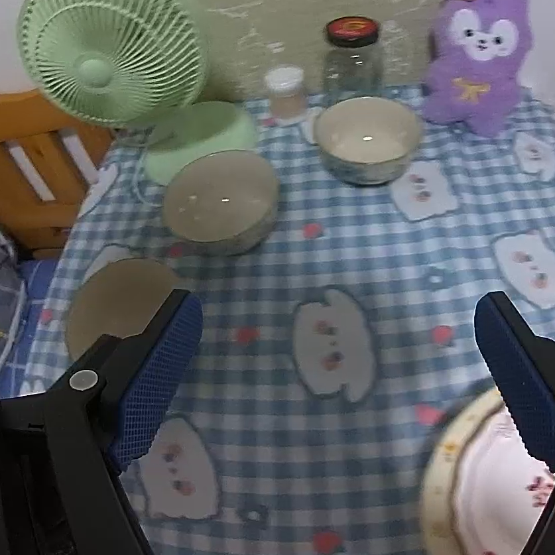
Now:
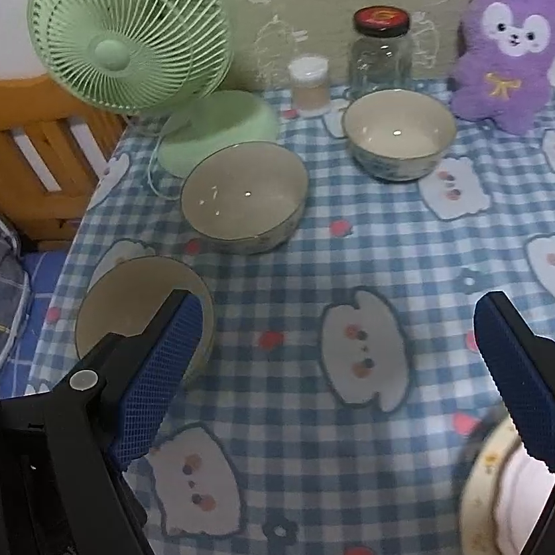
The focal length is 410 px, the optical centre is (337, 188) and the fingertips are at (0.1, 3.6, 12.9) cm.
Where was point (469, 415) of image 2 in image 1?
[434, 406]
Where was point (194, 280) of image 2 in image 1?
[177, 281]
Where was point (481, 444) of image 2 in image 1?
[441, 434]
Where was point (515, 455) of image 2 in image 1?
[473, 445]
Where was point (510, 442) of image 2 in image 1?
[468, 432]
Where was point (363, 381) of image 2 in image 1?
[331, 374]
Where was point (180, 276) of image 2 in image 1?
[165, 278]
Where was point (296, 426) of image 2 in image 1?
[269, 416]
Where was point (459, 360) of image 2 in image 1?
[425, 354]
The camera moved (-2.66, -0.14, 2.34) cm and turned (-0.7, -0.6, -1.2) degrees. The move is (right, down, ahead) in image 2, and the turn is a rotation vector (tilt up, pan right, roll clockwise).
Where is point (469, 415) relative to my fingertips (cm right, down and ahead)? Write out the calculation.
In image 1: (434, 406)
Lens distortion: too large to triangulate
Depth by eye ≈ 28.7 cm
Right of the camera ≈ 10.9 cm
Down from the camera ≈ 18.7 cm
From the fingertips = (right, down, depth) - fingertips = (10.9, 18.7, 28.7) - (0.1, 3.6, 12.9) = (10.8, 15.1, 15.8) cm
Between the fingers? no
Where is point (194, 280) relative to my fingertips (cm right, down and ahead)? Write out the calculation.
In image 1: (177, 281)
Lens distortion: too large to triangulate
Depth by eye ≈ 31.2 cm
Right of the camera ≈ -11.6 cm
Down from the camera ≈ 7.5 cm
From the fingertips = (right, down, depth) - fingertips = (-11.6, 7.5, 31.2) - (0.1, 3.6, 12.9) = (-11.7, 3.9, 18.3) cm
Between the fingers? no
